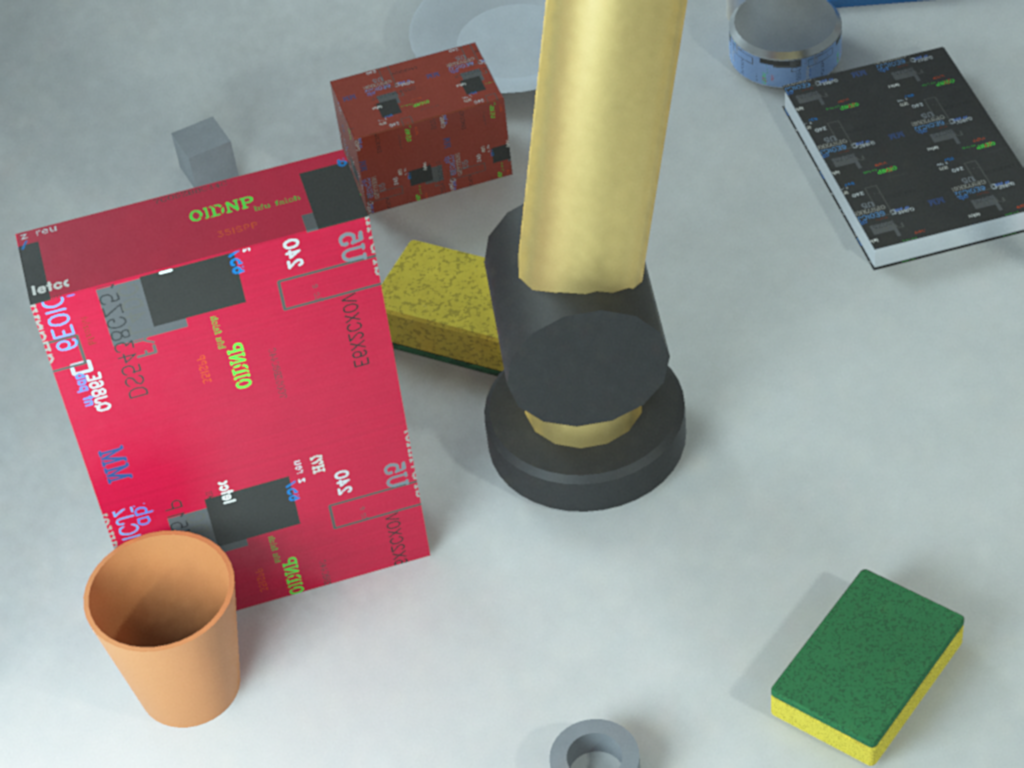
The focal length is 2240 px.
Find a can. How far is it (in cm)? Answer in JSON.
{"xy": [784, 40], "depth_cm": 167.8}
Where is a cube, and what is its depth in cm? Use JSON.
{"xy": [205, 153], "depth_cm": 165.2}
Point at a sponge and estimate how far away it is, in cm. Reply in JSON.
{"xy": [867, 666], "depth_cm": 129.8}
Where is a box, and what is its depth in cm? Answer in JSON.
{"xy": [422, 127], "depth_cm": 159.6}
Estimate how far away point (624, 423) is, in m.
1.418
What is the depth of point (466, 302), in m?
1.514
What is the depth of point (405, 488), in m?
1.363
